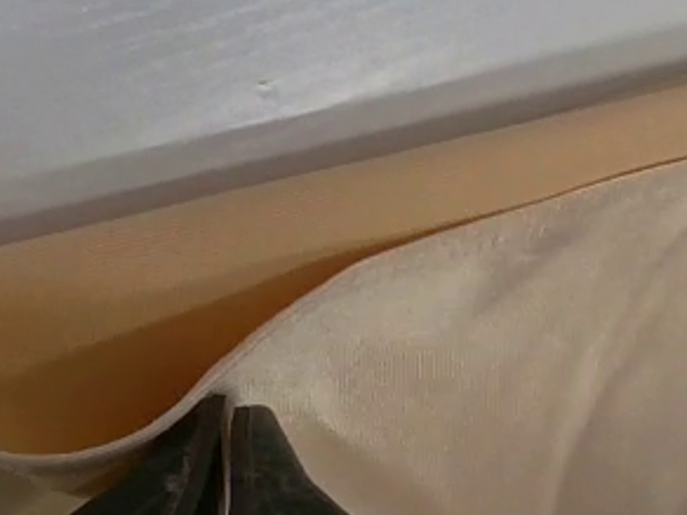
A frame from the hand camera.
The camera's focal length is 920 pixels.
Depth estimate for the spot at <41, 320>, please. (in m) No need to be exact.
0.14 m
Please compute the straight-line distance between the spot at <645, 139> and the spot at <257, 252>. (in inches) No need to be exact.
3 in
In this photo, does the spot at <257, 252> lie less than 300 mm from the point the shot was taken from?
Yes
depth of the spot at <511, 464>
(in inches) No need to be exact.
8 in
